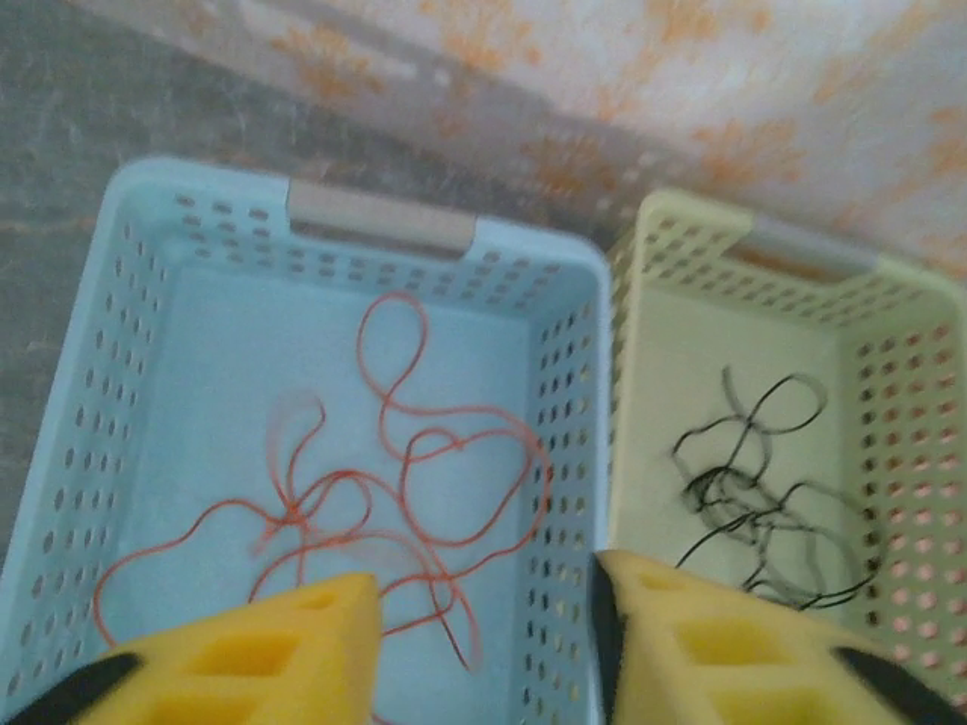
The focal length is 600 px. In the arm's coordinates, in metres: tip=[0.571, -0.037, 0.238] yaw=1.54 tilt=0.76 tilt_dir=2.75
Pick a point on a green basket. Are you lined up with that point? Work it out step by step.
Green basket: pixel (665, 219)
Going straight down, the gripper lands at: (352, 537)
Gap right in the picture ~ 0.141 m
Gap up in the picture ~ 0.152 m
Picture right, in the arm's axes = (cos(yaw), sin(yaw)) = (cos(1.54), sin(1.54)) = (0.031, 1.000)
Picture up, in the arm's axes = (-sin(yaw), cos(yaw)) = (-1.000, 0.031)
Move = gap right * picture right + gap up * picture up = 0.141 * (0.031, 1.000) + 0.152 * (-1.000, 0.031) = (-0.148, 0.146) m
New position = tip + move = (0.571, -0.037) + (-0.148, 0.146) = (0.423, 0.109) m
Length of the move = sqrt((-0.148)**2 + 0.146**2) = 0.208 m
Lined up (within 0.02 m)? 0.208 >= 0.02, so no
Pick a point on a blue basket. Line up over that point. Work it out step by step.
Blue basket: pixel (380, 225)
Going straight down, the gripper lands at: (352, 537)
Gap right in the picture ~ -0.001 m
Gap up in the picture ~ 0.131 m
Picture right, in the arm's axes = (cos(yaw), sin(yaw)) = (cos(1.54), sin(1.54)) = (0.031, 1.000)
Picture up, in the arm's axes = (-sin(yaw), cos(yaw)) = (-1.000, 0.031)
Move = gap right * picture right + gap up * picture up = -0.001 * (0.031, 1.000) + 0.131 * (-1.000, 0.031) = (-0.131, 0.003) m
New position = tip + move = (0.571, -0.037) + (-0.131, 0.003) = (0.440, -0.034) m
Length of the move = sqrt((-0.131)**2 + 0.003**2) = 0.131 m
Lined up before moving (within 0.02 m)? 0.131 >= 0.02, so no
